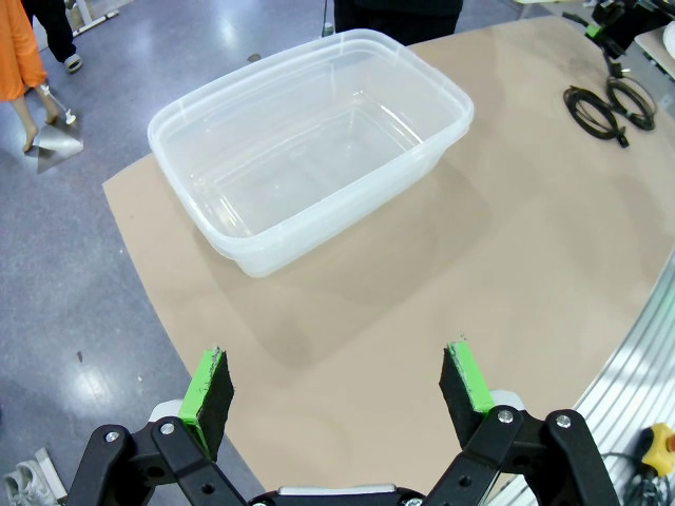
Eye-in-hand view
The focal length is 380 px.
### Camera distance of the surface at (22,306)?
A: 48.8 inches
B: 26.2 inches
A

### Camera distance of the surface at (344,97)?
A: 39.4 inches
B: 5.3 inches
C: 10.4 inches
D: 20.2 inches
D

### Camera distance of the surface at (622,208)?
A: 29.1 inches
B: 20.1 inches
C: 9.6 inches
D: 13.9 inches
B

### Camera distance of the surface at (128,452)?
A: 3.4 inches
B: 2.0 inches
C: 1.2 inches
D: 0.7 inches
A

